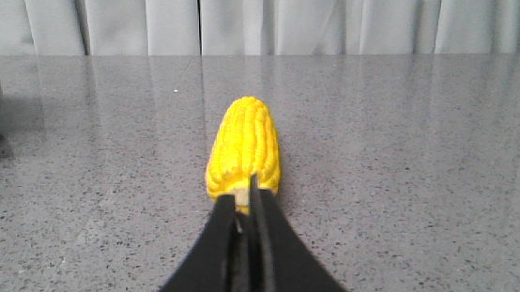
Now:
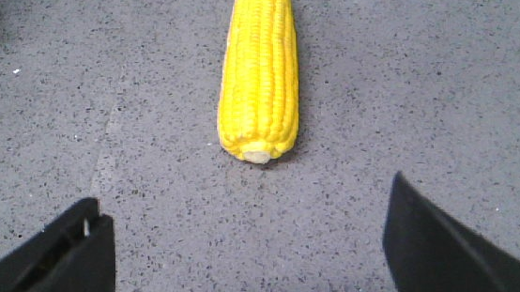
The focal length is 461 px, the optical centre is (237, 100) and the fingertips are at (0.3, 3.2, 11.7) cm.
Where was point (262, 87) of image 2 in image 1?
[245, 142]
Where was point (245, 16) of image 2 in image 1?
[232, 114]
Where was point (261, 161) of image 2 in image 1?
[245, 202]
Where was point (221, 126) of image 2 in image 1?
[208, 173]
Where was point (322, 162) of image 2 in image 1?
[306, 221]
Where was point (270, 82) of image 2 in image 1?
[253, 140]
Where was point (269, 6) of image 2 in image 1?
[252, 108]
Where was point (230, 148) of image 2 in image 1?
[216, 192]
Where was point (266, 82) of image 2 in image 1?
[249, 139]
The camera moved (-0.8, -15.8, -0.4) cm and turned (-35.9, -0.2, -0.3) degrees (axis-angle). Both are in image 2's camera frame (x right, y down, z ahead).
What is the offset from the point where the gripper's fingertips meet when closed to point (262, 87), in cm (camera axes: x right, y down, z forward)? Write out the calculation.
In image 1: (245, 142)
Lens distortion: small
Corrected for the turn = (245, 142) rotated by (35.9, 0.2, 0.3) degrees = (249, -174)
Disparity in y = -174 - 87 = -261 px
Pixels from centre = -174 - 100 = -274 px
Depth = (focal length × move down - pixels from centre × move ahead) / disparity = (461 × (-15.8) - (-274) × (-0.4)) / (-261) = (-7283.8 - 109.6) / (-261) = -7393.4 / (-261) = 28.3 cm
Right of the camera = (x - centre x) × depth / focal length = (262 - 237) × 28.3 / 461 = 1.5 cm
Down from the camera = (y - centre y) × depth / focal length = (87 - 100) × 28.3 / 461 = -0.8 cm
Offset = (right, down, depth) - fingertips = (1.5, -0.8, 28.3) - (0.3, 3.2, 11.7) = (1.2, -4.0, 16.6) cm
Between the fingers? no
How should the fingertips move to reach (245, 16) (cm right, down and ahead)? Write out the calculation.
In image 1: (232, 114)
Lens distortion: small
Corrected for the turn = (232, 114) rotated by (35.9, 0.2, 0.3) degrees = (234, -213)
Disparity in y = -213 - 16 = -229 px
Pixels from centre = -213 - 100 = -313 px
Depth = (focal length × move down - pixels from centre × move ahead) / disparity = (461 × (-15.8) - (-313) × (-0.4)) / (-229) = (-7283.8 - 125.2) / (-229) = -7409 / (-229) = 32.4 cm
Right of the camera = (x - centre x) × depth / focal length = (245 - 237) × 32.4 / 461 = 0.6 cm
Down from the camera = (y - centre y) × depth / focal length = (16 - 100) × 32.4 / 461 = -5.9 cm
Offset = (right, down, depth) - fingertips = (0.6, -5.9, 32.4) - (0.3, 3.2, 11.7) = (0.3, -9.1, 20.7) cm
Between the fingers? no
